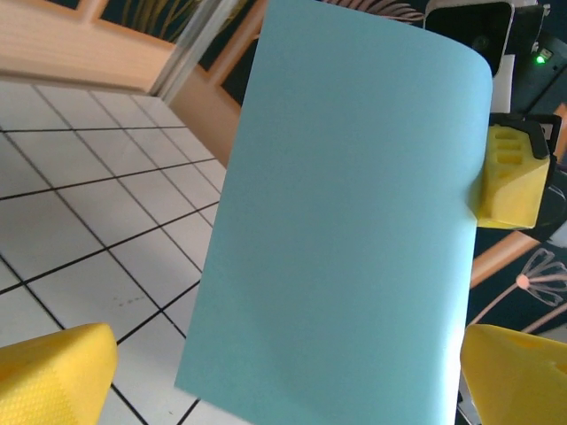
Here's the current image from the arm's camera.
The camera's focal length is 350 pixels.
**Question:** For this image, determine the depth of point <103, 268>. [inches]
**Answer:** 15.7 inches.

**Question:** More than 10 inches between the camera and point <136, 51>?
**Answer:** Yep.

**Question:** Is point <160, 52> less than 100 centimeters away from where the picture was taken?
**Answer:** Yep.

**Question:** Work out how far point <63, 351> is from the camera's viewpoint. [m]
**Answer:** 0.075 meters.

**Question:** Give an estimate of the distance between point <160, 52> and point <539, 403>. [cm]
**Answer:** 85.5 centimeters.

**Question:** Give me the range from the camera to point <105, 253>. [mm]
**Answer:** 415 millimeters.

